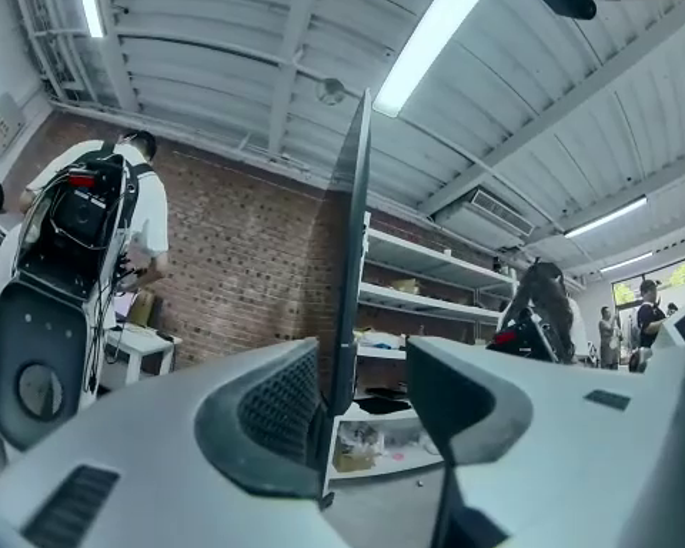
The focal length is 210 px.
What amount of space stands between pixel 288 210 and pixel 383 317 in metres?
1.430

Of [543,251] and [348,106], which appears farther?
[543,251]

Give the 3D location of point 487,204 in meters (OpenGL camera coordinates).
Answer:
(1.626, 0.734, -2.009)

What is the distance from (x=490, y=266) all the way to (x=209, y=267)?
11.953 feet

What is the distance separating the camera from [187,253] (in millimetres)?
1693

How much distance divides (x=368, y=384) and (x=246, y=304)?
129.6 cm

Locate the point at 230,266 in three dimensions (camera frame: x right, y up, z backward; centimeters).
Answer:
(-98.4, 4.6, -180.4)

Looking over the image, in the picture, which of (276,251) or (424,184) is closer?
(276,251)

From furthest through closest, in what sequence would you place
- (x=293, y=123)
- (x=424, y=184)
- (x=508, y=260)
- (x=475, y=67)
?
(x=508, y=260)
(x=424, y=184)
(x=293, y=123)
(x=475, y=67)

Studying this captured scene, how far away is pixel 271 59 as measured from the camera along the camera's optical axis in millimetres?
1000

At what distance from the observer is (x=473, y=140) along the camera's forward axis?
154.1cm

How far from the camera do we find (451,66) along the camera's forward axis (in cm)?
97.0

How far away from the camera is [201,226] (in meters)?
1.768

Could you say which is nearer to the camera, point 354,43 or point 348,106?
point 354,43

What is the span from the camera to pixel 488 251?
2844mm

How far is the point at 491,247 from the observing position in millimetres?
2814

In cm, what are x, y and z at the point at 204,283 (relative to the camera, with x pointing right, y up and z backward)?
(-117.3, -11.0, -170.9)

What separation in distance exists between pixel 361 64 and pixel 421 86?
0.496 meters

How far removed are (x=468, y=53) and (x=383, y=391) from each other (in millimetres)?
2675

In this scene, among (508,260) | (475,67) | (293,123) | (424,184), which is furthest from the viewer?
(508,260)

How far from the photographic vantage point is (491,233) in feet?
8.022

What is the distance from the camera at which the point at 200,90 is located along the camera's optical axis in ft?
4.852

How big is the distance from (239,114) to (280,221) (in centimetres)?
125.6
